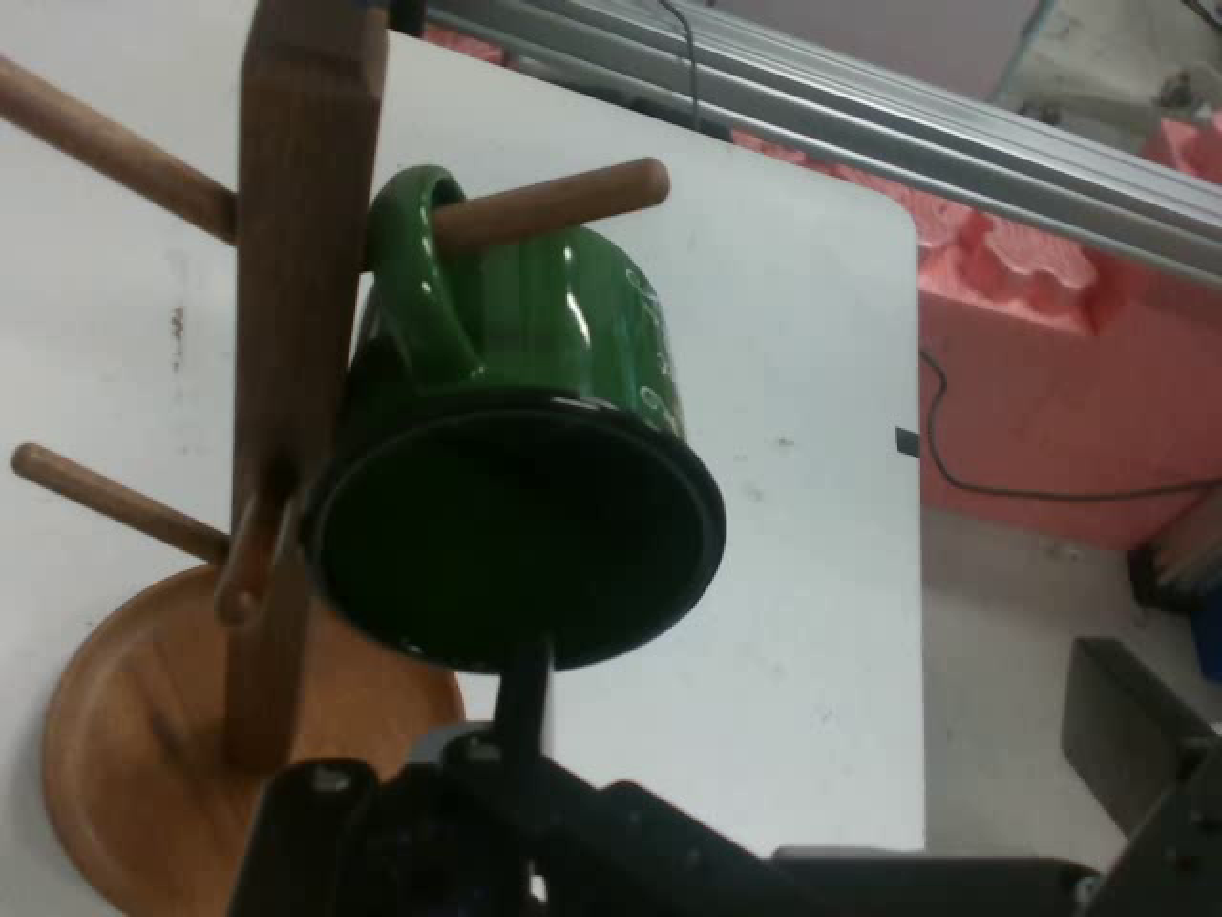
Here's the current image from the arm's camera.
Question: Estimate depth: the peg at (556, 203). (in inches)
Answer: The camera is 8.6 inches from the peg at (556, 203).

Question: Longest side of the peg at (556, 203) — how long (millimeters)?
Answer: I'd guess 45 millimeters.

